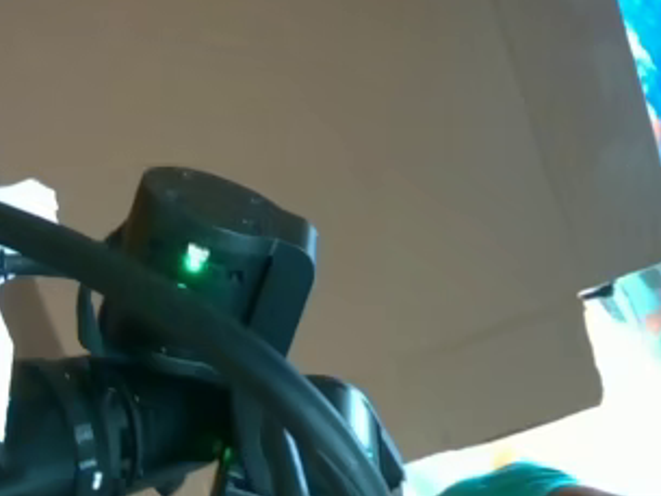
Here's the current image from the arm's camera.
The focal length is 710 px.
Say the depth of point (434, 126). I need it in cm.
85.5
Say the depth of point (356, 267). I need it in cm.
89.0
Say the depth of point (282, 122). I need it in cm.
86.9
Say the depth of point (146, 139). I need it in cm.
88.6
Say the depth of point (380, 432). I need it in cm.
31.5
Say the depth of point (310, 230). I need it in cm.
27.3
